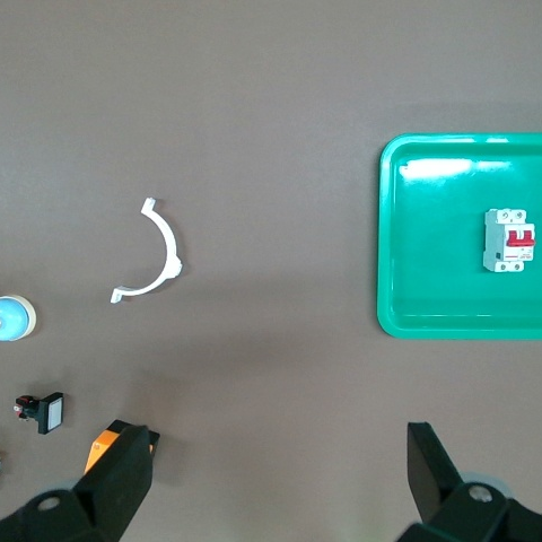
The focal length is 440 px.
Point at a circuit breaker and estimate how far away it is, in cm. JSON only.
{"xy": [509, 234], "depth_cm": 52.1}
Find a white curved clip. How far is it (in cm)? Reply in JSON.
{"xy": [173, 264], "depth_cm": 58.7}
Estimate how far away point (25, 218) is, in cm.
59.8
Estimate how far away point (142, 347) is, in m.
0.620
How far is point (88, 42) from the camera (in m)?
0.564
